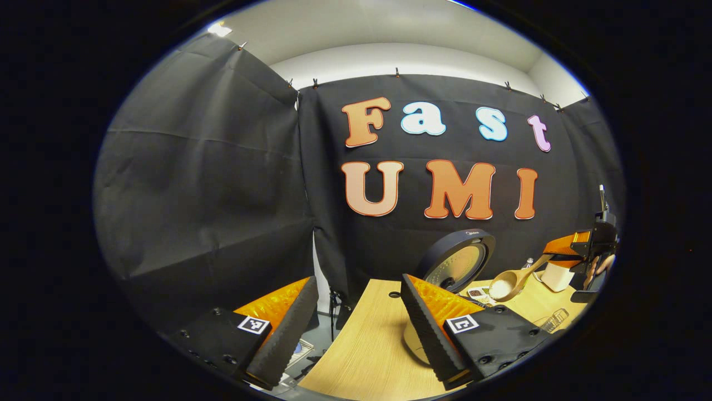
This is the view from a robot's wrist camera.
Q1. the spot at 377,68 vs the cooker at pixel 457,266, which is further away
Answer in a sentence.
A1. Seen from the camera, of the spot at 377,68 and the cooker at pixel 457,266 the further one is the spot at 377,68.

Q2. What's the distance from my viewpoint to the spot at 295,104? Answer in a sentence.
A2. From where the picture was taken, the spot at 295,104 is about 92.5 cm away.

